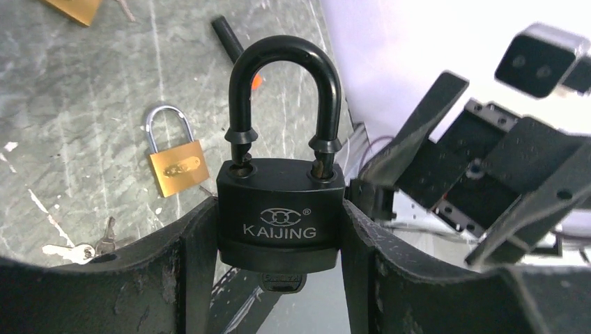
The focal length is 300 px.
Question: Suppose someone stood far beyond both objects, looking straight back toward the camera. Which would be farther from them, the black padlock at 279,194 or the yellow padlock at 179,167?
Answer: The black padlock

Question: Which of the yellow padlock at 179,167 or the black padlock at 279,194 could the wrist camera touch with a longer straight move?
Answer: The yellow padlock

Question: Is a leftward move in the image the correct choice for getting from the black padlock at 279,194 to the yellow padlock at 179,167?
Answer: Yes

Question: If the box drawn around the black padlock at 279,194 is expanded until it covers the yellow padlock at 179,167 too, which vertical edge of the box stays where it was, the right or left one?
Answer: Right

